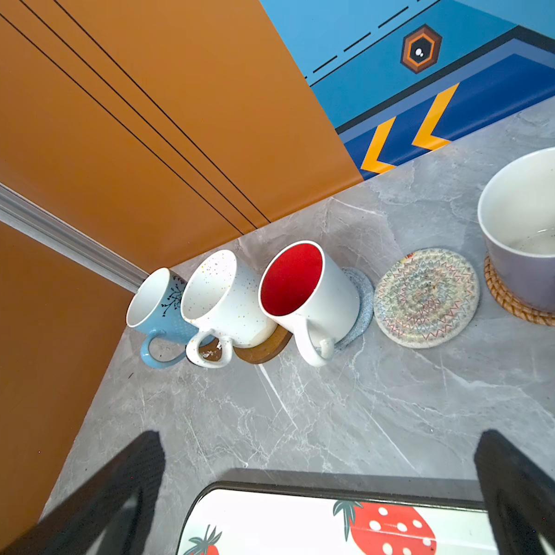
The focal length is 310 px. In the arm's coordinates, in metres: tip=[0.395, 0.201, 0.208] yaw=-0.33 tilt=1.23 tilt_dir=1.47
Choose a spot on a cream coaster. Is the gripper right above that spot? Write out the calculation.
Cream coaster: pixel (425, 297)
Going straight down, the gripper lands at: (465, 499)
Gap right in the image ≈ 0.006 m (measured parallel to the ground, though from here the point appears left of the landing spot)
Gap up in the image ≈ 0.158 m
Image right, in the arm's axes = (cos(yaw), sin(yaw)) = (cos(-0.33), sin(-0.33)) = (0.946, -0.324)
Image up, in the arm's axes = (-sin(yaw), cos(yaw)) = (0.324, 0.946)
Move = gap right × image right + gap up × image up = 0.006 × (0.946, -0.324) + 0.158 × (0.324, 0.946) = (0.057, 0.148) m
New position = tip + move = (0.395, 0.201) + (0.057, 0.148) = (0.452, 0.349) m
Distance to move = √(0.057² + 0.148²) = 0.159 m
Lined up (within 0.02 m)? 0.159 ≥ 0.02, so no
